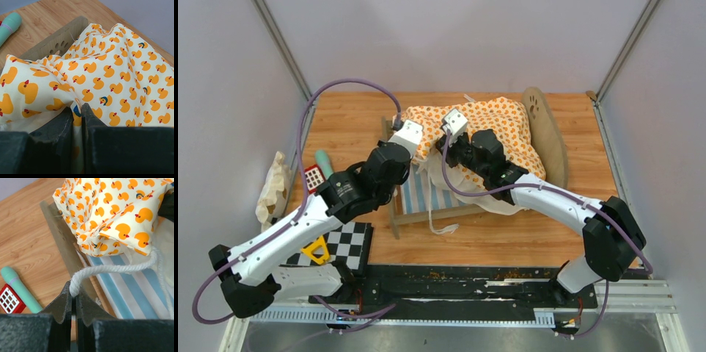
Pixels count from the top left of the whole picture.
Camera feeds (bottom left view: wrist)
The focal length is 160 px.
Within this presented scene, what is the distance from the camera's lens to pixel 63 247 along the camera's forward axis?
315 millimetres

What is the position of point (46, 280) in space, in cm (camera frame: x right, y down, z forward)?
(-12.8, 5.0, 48.2)

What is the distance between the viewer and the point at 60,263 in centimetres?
48.0

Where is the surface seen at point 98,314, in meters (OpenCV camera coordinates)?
(0.005, 0.024, 0.076)

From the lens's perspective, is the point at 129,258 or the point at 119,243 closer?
the point at 119,243

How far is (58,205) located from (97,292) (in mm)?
238

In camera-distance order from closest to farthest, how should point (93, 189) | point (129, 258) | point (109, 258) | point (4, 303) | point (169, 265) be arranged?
point (169, 265)
point (129, 258)
point (93, 189)
point (109, 258)
point (4, 303)

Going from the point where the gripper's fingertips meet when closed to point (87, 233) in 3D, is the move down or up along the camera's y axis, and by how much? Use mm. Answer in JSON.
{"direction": "up", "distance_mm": 73}

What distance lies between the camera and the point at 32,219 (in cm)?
55.7

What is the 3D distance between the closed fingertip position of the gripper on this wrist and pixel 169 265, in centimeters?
13.5

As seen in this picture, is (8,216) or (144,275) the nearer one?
(144,275)

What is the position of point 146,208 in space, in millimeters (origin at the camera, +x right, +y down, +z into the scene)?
(57, -54, 155)

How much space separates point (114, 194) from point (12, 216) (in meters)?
0.487

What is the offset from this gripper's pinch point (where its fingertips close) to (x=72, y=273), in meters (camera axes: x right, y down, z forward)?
(-0.016, -0.002, 0.148)

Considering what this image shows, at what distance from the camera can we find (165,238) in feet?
0.656

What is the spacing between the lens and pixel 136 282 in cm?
31.3

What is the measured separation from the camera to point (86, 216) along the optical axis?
30.3 centimetres

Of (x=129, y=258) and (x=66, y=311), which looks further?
(x=129, y=258)

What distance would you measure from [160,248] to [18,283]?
0.421 meters

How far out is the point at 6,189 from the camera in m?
0.595

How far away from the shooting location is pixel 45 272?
0.490m

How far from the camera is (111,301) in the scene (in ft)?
1.015

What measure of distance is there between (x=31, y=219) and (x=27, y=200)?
92mm

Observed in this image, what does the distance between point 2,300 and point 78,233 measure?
1.178 ft

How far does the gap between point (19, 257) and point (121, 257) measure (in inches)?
14.58

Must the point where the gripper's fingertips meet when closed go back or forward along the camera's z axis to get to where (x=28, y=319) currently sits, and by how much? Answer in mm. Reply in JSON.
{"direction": "back", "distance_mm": 116}

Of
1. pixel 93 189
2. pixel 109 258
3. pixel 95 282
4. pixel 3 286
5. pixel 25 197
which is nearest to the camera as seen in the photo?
pixel 93 189
